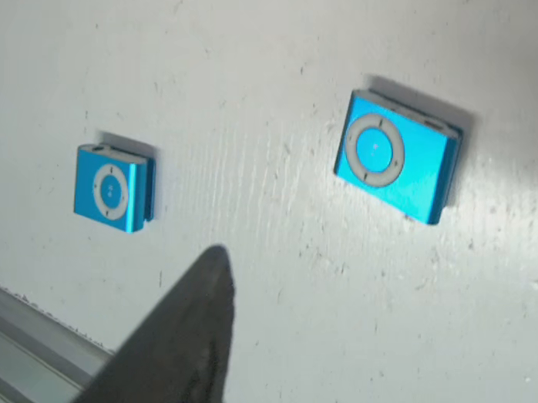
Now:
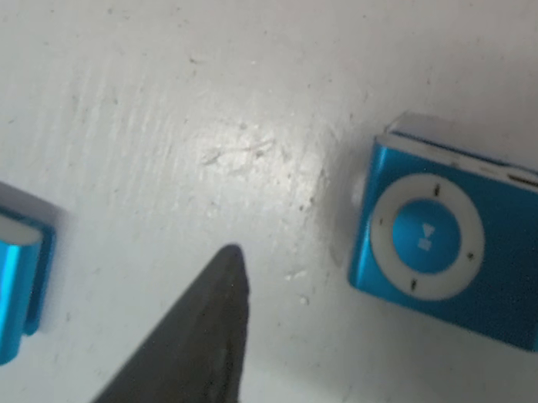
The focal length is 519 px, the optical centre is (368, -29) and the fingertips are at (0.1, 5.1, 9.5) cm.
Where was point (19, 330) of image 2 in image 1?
[142, 211]
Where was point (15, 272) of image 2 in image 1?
[135, 179]
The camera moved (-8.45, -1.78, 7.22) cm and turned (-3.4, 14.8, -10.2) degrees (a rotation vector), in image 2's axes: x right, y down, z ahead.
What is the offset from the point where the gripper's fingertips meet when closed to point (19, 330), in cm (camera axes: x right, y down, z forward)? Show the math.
In image 1: (142, 211)
Lens distortion: small
Corrected for the turn = (142, 211) rotated by (3.4, -14.8, 10.2) degrees = (-78, 150)
Disparity in y = 150 - 330 = -180 px
Pixels from centre = 150 - (-29) = 179 px
Depth = (focal length * move down - pixels from centre * move ahead) / disparity = (519 * (-1.78) - 179 * 7.22) / (-180) = (-923.82 - 1292.38) / (-180) = -2216.2 / (-180) = 12.3 cm
Right of the camera ≈ -8.4 cm
Down from the camera ≈ 8.0 cm
Offset = (right, down, depth) - fingertips = (-8.4, 8.0, 12.3) - (0.1, 5.1, 9.5) = (-8.5, 2.9, 2.8) cm
Would closing now pinch that exact spot? no
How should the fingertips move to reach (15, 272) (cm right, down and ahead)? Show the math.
In image 1: (135, 179)
Lens distortion: small
Corrected for the turn = (135, 179) rotated by (3.4, -14.8, 10.2) degrees = (-82, 114)
Disparity in y = 114 - 272 = -158 px
Pixels from centre = 114 - (-29) = 143 px
Depth = (focal length * move down - pixels from centre * move ahead) / disparity = (519 * (-1.78) - 143 * 7.22) / (-158) = (-923.82 - 1032.46) / (-158) = -1956.28 / (-158) = 12.4 cm
Right of the camera ≈ -8.5 cm
Down from the camera ≈ 6.8 cm
Offset = (right, down, depth) - fingertips = (-8.5, 6.8, 12.4) - (0.1, 5.1, 9.5) = (-8.6, 1.7, 2.9) cm
Would closing now pinch that exact spot? no
